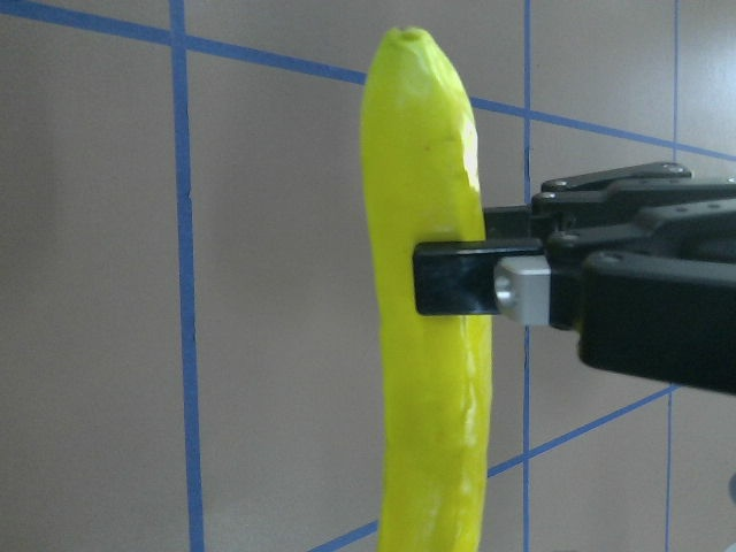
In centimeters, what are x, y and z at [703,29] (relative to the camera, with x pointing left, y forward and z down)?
(-55.9, 88.5, -41.6)

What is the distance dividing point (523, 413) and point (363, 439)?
0.237m

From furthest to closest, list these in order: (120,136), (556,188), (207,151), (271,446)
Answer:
(271,446) → (207,151) → (120,136) → (556,188)

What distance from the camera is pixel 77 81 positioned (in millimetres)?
318

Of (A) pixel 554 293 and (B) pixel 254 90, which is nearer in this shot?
(A) pixel 554 293

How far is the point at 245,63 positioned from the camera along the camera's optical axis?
0.384m

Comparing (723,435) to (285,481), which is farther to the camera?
(723,435)

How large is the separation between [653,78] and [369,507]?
0.717 meters

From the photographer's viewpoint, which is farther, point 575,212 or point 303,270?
point 303,270

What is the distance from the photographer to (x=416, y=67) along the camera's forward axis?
0.157 m

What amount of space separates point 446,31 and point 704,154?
64.2 centimetres

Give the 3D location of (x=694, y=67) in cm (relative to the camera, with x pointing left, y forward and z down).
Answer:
(-53.2, 86.6, -34.4)

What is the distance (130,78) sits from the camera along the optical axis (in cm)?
33.7

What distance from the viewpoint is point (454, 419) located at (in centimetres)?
17.9

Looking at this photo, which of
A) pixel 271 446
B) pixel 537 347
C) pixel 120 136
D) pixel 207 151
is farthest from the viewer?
pixel 537 347

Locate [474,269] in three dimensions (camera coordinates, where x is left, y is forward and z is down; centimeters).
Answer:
(-3.0, 15.1, -0.2)

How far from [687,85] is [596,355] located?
92.5 cm

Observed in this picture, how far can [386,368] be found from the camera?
0.181 metres

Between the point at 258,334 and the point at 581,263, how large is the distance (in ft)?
1.001

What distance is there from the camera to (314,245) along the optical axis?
0.429 m

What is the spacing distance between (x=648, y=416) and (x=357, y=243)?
2.041 feet

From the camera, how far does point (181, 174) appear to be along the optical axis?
1.180ft

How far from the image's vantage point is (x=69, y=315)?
322 mm
